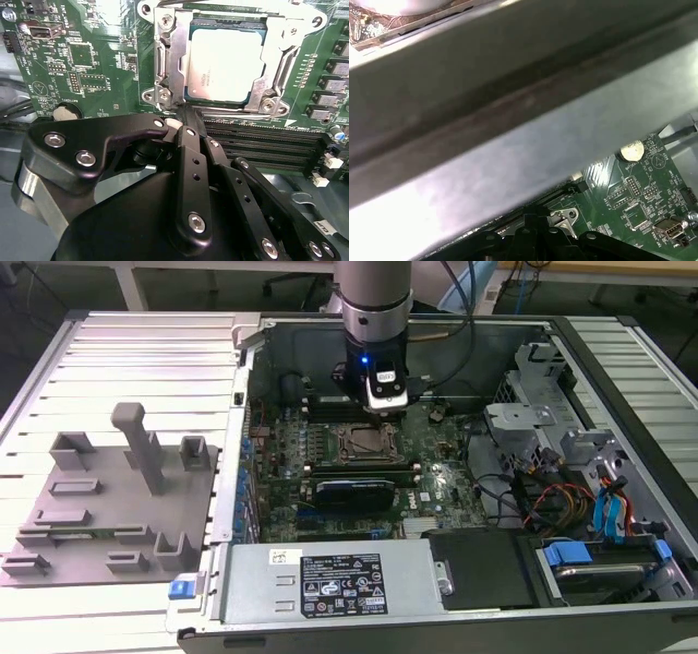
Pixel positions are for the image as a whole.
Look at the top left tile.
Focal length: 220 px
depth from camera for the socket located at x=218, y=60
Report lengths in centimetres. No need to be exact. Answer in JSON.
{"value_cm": 13}
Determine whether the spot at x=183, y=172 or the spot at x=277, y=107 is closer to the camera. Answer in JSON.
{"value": "spot at x=183, y=172"}
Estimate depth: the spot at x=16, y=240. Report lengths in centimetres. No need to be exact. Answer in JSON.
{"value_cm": 15}
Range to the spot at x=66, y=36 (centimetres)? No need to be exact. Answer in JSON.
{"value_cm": 14}
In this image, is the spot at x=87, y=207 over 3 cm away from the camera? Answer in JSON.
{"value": true}
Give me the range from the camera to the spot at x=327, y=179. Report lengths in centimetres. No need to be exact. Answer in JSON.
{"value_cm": 16}
